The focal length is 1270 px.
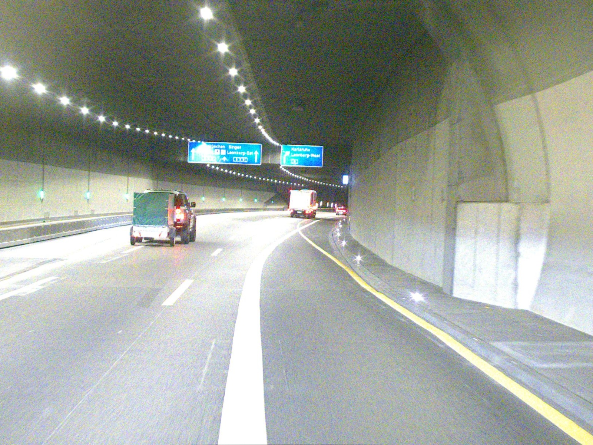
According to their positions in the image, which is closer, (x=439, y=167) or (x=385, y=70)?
(x=439, y=167)

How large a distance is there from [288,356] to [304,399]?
2.70 m

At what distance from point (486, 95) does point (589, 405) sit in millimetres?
11489

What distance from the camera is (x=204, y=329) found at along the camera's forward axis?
15077 millimetres

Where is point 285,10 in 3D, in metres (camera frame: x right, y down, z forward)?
(-0.21, -3.90, 23.54)

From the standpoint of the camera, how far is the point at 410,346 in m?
13.7

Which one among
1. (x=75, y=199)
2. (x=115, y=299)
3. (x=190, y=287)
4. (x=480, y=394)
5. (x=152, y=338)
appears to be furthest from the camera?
(x=75, y=199)

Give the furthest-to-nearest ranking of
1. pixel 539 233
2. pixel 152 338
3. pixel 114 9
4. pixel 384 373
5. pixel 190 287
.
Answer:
pixel 114 9, pixel 190 287, pixel 539 233, pixel 152 338, pixel 384 373

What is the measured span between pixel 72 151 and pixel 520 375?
66300 millimetres

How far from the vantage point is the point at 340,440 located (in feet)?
26.5

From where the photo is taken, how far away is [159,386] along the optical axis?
10416 mm

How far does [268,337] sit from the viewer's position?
559 inches

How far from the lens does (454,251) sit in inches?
871

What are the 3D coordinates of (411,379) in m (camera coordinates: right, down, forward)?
(1.00, 1.36, 11.07)

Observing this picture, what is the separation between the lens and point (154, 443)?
26.0ft

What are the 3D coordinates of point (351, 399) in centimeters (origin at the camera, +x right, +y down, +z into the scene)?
(42, 135, 976)

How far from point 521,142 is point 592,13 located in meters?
5.97

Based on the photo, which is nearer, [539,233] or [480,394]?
[480,394]

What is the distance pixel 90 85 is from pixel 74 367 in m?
31.4

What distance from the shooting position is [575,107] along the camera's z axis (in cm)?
1599

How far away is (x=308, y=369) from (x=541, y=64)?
707 cm

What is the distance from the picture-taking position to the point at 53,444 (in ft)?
25.5

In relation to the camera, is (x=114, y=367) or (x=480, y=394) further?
(x=114, y=367)
